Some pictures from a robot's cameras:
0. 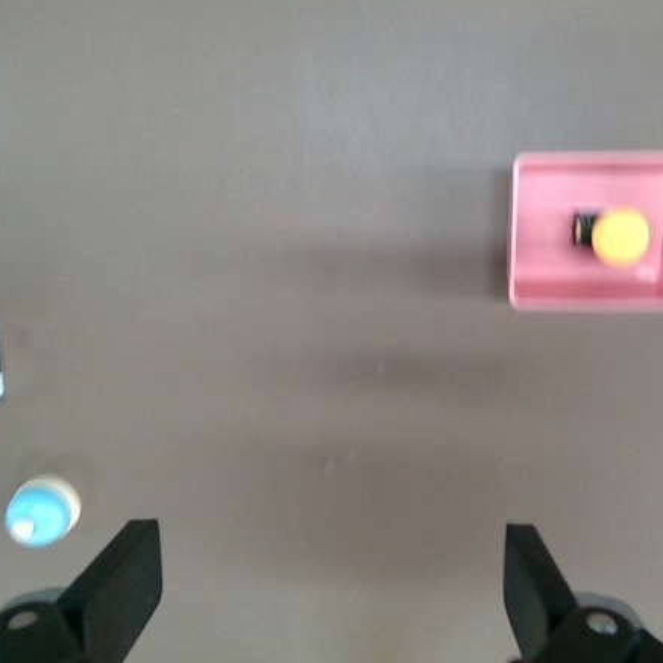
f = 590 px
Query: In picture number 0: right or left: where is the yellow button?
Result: right
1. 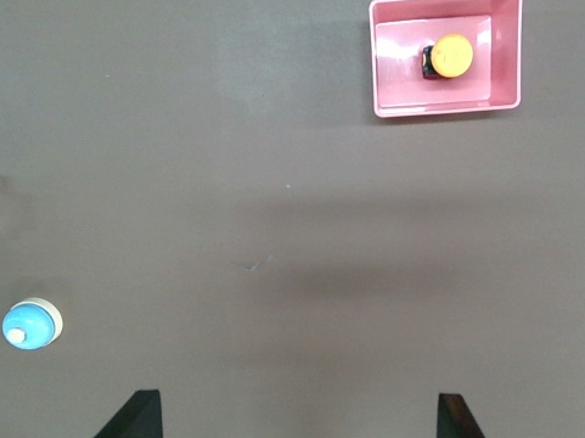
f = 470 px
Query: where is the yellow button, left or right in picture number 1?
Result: right
